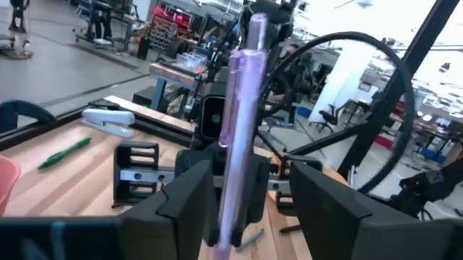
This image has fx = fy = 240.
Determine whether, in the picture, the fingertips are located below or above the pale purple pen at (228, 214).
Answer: above
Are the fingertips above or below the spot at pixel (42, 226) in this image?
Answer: above
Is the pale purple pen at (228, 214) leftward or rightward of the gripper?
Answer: left
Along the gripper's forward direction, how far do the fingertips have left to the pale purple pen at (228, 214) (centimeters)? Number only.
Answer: 1.2
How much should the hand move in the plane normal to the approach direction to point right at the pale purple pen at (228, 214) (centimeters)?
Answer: 1.2 to the left, 3.4 down
